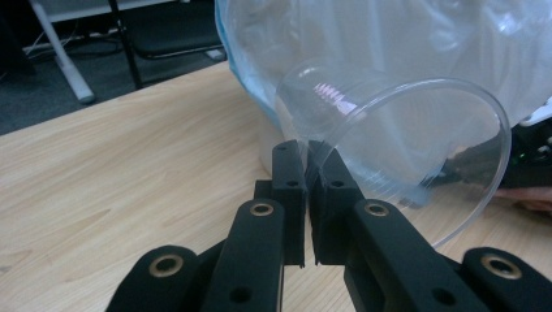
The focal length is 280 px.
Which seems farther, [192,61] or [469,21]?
[192,61]

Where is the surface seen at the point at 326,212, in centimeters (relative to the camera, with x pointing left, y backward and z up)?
(-1.4, -8.2, -1.6)

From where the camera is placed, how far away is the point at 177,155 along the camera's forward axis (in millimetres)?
362

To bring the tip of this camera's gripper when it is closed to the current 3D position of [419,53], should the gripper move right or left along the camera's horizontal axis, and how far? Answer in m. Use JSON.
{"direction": "right", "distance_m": 0.076}

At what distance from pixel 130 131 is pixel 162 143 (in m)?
0.05

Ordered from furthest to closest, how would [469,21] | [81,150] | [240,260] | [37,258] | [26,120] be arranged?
1. [26,120]
2. [81,150]
3. [37,258]
4. [469,21]
5. [240,260]

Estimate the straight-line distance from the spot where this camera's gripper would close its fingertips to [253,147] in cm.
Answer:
27.1

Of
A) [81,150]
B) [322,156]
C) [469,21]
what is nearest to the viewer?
[322,156]

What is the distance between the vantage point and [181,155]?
362 millimetres

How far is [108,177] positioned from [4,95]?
157.7cm

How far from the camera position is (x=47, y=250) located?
0.880ft

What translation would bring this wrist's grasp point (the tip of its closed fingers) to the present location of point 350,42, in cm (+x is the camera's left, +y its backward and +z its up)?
(-3.7, -6.3, 7.9)

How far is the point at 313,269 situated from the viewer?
0.898 feet

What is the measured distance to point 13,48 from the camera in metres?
1.34

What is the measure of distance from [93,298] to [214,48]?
93.2 centimetres

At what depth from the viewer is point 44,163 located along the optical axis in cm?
34.0

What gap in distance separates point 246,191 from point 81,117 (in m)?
0.27

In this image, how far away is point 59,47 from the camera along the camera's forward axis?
4.868ft

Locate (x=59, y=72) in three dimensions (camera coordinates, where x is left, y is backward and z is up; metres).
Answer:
(1.198, -1.547, 0.466)

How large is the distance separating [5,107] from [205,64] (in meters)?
0.95

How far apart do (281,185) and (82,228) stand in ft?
0.95

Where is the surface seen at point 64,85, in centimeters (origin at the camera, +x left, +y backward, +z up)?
(110.9, -146.8, 37.4)

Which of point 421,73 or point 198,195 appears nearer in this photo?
point 421,73

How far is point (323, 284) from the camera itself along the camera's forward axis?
0.27 metres

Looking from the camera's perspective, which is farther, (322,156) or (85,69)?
(85,69)

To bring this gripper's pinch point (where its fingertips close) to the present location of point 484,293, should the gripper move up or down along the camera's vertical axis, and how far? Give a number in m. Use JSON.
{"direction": "down", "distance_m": 0.019}

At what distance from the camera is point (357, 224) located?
0.07 m
